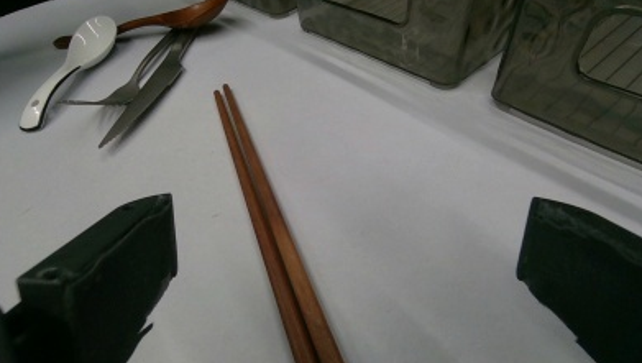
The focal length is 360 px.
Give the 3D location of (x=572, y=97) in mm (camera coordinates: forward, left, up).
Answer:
(170, -118, 39)

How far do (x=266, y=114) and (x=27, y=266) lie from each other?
0.488 ft

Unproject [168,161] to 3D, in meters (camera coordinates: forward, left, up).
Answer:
(0.206, 0.090, 0.012)

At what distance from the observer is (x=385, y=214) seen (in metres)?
0.164

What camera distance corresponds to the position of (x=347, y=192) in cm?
17.5

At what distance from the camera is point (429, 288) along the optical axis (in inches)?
5.45

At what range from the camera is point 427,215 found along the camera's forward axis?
160mm

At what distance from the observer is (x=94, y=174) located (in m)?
0.207

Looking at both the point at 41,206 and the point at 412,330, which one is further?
the point at 41,206

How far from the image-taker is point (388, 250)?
0.151 meters

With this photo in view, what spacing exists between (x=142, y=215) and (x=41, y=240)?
14.9cm

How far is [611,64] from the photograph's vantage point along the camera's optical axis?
0.198 metres

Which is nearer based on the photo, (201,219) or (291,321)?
(291,321)

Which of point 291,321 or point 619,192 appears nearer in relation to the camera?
point 291,321

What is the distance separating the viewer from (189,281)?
152 millimetres

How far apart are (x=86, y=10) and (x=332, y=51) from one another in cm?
32.5

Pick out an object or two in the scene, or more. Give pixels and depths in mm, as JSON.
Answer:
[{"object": "brown chopsticks", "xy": [266, 220], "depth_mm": 169}]
